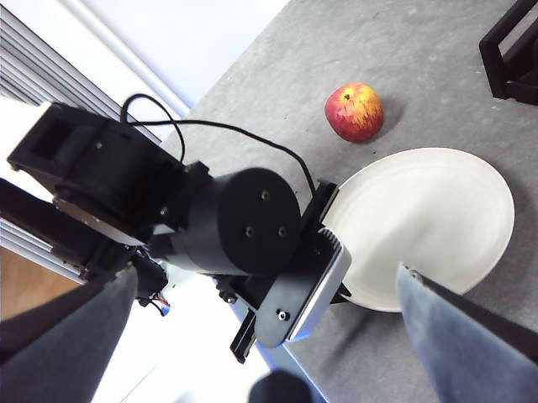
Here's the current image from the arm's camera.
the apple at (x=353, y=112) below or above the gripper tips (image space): above
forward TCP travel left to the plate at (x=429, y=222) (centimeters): 24.8
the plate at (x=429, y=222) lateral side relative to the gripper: right
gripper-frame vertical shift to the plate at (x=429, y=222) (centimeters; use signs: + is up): -9.3
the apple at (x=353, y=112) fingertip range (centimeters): 38.4
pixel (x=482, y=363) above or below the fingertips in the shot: below
